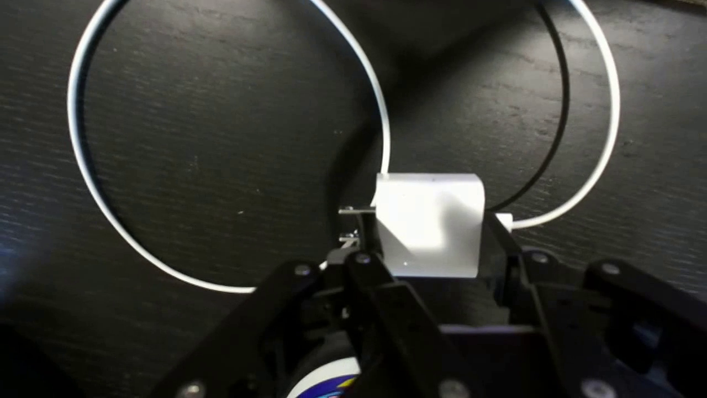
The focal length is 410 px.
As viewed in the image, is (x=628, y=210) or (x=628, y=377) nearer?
(x=628, y=377)

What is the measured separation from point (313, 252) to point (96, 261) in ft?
0.390

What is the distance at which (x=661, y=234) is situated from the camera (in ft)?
0.677

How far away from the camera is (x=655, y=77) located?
0.612ft

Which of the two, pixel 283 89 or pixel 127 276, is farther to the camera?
pixel 127 276

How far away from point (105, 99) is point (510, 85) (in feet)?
0.636

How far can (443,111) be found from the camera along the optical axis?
0.634 ft

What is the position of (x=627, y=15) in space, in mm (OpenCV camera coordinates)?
(121, -82, 181)

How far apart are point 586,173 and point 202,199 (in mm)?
192

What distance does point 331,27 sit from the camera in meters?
0.185

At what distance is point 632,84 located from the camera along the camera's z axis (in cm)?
18.8

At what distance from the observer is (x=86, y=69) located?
194 millimetres

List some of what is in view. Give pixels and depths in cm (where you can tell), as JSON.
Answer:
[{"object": "charger", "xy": [431, 207], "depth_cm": 15.7}, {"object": "cord", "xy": [614, 105]}]

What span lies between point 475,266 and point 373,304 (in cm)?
7.8

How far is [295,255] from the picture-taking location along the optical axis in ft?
0.704

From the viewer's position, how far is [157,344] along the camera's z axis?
9.17 inches

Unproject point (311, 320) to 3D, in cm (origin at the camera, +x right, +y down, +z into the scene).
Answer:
(-1.3, 3.5, 11.6)
